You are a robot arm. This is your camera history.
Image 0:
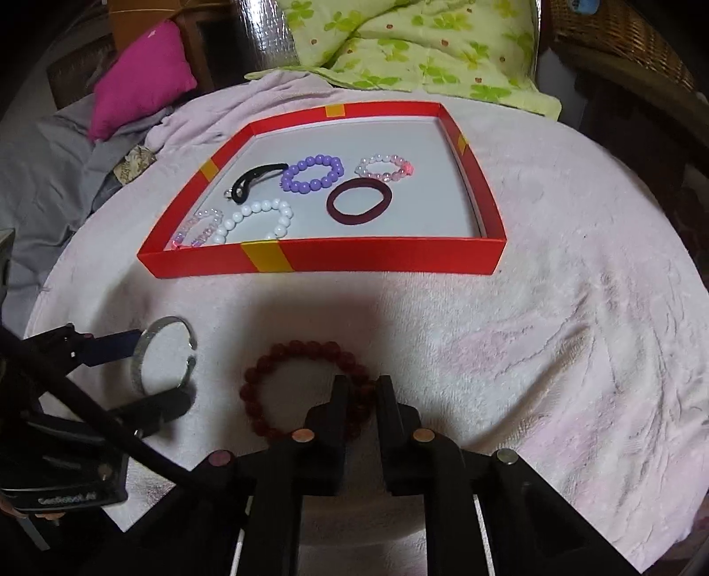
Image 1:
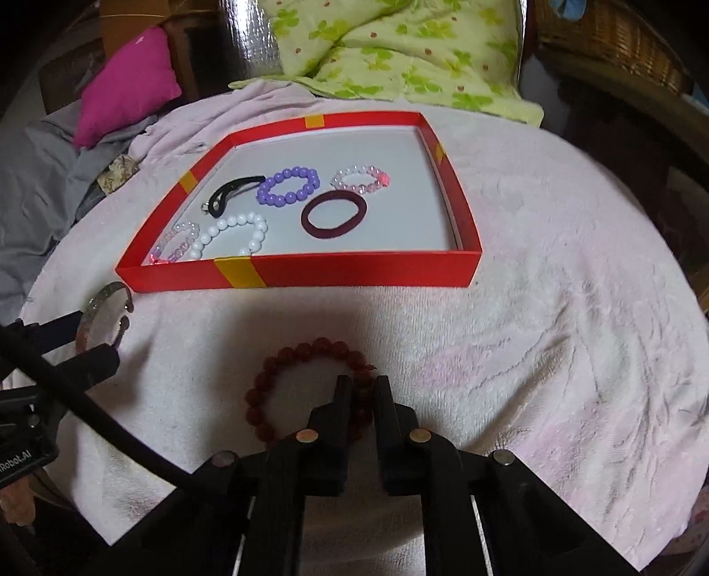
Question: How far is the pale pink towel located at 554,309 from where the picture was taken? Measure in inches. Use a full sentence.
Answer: The pale pink towel located at 554,309 is at a depth of 5.7 inches.

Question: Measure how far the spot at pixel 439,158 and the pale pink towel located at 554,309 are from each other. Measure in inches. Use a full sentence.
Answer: A straight line from the spot at pixel 439,158 to the pale pink towel located at 554,309 would be 6.3 inches long.

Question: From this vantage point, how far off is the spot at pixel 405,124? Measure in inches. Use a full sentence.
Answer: The spot at pixel 405,124 has a depth from the camera of 11.2 inches.

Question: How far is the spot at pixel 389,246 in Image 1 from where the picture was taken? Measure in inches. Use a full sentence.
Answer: The z-distance from the camera to the spot at pixel 389,246 in Image 1 is 6.8 inches.

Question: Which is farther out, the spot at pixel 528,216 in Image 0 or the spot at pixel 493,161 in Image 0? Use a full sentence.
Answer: Of the spot at pixel 528,216 in Image 0 and the spot at pixel 493,161 in Image 0, the more distant from the viewpoint is the spot at pixel 493,161 in Image 0.

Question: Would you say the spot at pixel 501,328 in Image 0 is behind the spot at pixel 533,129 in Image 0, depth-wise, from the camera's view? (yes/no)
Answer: No

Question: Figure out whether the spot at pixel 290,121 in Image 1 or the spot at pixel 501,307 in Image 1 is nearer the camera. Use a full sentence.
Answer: Of the spot at pixel 501,307 in Image 1 and the spot at pixel 290,121 in Image 1, nearest the camera position is the spot at pixel 501,307 in Image 1.

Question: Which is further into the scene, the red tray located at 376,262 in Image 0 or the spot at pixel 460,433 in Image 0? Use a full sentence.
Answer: Of the red tray located at 376,262 in Image 0 and the spot at pixel 460,433 in Image 0, the camera is farther from the red tray located at 376,262 in Image 0.

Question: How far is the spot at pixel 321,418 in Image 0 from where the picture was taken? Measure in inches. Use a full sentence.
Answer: By my estimate, the spot at pixel 321,418 in Image 0 is 3.5 inches from the camera.

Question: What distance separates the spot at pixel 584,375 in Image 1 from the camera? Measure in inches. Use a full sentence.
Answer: Looking through the camera, the spot at pixel 584,375 in Image 1 is about 4.6 inches away.

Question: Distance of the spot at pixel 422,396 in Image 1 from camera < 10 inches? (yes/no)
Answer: Yes

